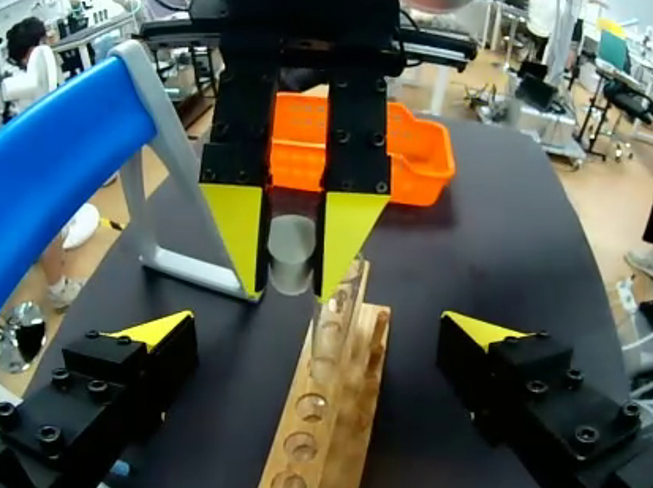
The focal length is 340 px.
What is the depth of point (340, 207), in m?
0.11
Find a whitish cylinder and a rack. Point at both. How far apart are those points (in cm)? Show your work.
Whitish cylinder: pixel (293, 255), depth ≈ 11.4 cm
Rack: pixel (323, 439), depth ≈ 17.4 cm
Offset in the image plane ≈ 13.7 cm
Depth offset = 17.4 − 11.4 = 6.0 cm
Total distance = √(offset in the image plane² + depth offset²) = √(13.7² + 6.0²) = 15.0 cm
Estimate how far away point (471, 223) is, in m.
0.43
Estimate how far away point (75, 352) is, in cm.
6.2
